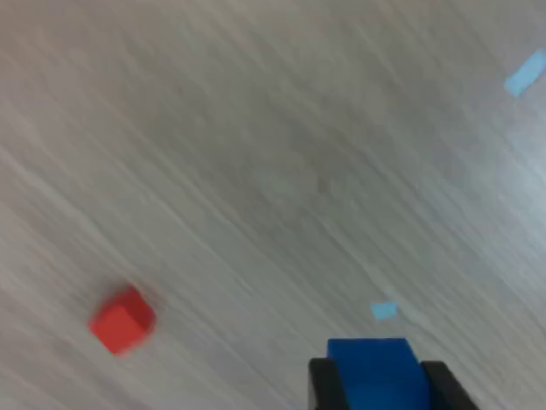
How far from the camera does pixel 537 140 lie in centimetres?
29.4

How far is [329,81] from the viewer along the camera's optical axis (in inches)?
11.24

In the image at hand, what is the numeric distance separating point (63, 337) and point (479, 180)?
27.0cm

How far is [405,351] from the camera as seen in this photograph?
0.159 meters

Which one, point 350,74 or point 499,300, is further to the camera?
point 499,300

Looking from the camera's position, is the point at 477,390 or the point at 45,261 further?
the point at 477,390

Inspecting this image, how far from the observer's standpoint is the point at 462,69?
0.282 m

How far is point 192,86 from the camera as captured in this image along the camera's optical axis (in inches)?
11.34

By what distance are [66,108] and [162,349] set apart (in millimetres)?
159

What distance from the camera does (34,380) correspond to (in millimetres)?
353

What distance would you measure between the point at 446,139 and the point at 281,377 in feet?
0.592

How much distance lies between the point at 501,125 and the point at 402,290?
110 mm

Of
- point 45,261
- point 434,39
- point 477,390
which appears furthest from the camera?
point 477,390

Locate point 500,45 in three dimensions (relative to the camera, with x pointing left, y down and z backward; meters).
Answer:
(-0.117, -0.082, -0.278)

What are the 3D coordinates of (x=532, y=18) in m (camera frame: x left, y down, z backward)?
(-0.131, -0.094, -0.273)

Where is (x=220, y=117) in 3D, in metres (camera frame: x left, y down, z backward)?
(0.029, -0.048, -0.293)

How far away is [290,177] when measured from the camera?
0.304 meters

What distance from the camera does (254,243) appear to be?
31.7 centimetres

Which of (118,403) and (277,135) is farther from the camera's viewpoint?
(118,403)

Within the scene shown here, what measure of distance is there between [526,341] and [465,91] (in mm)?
162

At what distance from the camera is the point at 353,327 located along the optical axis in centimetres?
33.5

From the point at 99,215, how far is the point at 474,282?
226mm

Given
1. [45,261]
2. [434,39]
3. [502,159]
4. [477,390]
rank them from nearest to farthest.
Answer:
[434,39], [502,159], [45,261], [477,390]
